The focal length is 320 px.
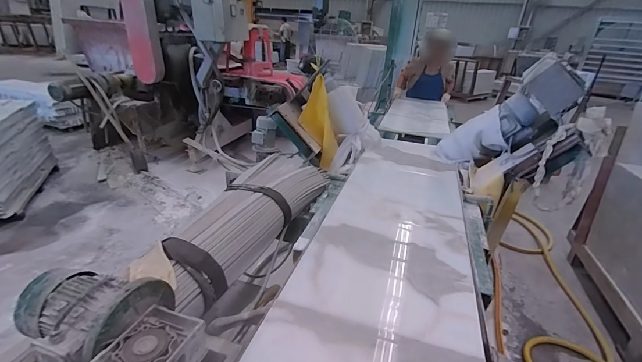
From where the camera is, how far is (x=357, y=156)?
1.640 m

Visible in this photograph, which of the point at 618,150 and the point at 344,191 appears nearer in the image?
the point at 344,191

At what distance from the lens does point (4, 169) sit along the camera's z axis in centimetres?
204.0

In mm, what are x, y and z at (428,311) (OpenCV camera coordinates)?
(248, 299, 734)

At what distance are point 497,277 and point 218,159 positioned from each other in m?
2.158

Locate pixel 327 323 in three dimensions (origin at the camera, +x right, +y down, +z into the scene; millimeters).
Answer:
(14, 308, 691)

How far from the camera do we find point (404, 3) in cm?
230.7

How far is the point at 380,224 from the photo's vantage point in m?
1.067

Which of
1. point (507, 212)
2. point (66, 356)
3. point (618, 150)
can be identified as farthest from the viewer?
point (618, 150)

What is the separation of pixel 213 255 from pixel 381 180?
0.749 m

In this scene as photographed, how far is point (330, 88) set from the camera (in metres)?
1.638

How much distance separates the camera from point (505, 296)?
1.821m

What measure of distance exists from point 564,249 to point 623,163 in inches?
25.46

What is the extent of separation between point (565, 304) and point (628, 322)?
31.0 centimetres

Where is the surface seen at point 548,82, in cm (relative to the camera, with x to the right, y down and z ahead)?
(88.4, -38.2, 124.8)

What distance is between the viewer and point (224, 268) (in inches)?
39.68

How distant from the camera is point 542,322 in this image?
1.687 metres

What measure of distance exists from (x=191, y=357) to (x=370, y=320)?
14.15 inches

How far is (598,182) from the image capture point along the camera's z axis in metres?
1.924

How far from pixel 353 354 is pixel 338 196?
658mm

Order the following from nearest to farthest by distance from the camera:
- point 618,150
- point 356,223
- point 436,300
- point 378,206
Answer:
point 436,300 < point 356,223 < point 378,206 < point 618,150

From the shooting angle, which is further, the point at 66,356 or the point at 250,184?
the point at 250,184

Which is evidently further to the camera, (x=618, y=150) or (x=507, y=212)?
(x=618, y=150)
